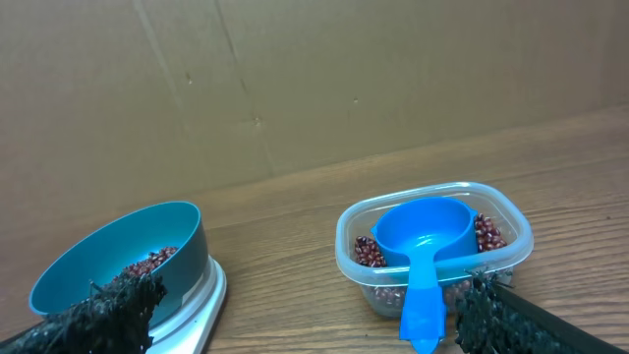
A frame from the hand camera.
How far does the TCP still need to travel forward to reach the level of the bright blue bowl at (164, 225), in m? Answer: 0.270 m.
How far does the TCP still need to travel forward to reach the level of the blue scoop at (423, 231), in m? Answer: 0.201 m.
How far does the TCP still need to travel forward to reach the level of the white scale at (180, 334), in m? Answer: 0.144 m.
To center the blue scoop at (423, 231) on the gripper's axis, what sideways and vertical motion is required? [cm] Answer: 11.3 cm to the right and 11.6 cm down.
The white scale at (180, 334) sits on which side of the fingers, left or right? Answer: Left.
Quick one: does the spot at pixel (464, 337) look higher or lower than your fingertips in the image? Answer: Lower.
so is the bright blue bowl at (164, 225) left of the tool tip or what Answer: Yes.
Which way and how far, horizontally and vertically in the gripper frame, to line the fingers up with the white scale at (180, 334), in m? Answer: 0.129 m to the left and 0.198 m down.
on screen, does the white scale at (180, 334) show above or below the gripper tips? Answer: Below.
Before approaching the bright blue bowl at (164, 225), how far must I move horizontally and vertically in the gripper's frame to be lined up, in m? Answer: 0.190 m to the left and 0.156 m down.
